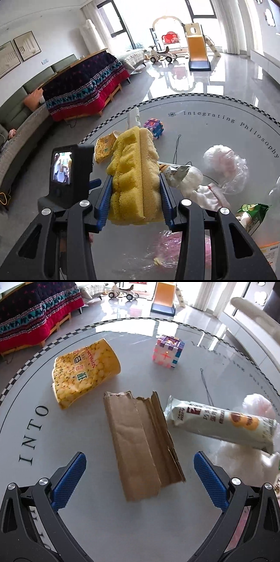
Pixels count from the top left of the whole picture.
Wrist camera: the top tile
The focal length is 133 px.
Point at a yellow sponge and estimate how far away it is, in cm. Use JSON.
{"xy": [135, 174], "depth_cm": 10.6}
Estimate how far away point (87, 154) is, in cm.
16.0
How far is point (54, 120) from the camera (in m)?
1.546
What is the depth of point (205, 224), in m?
0.062
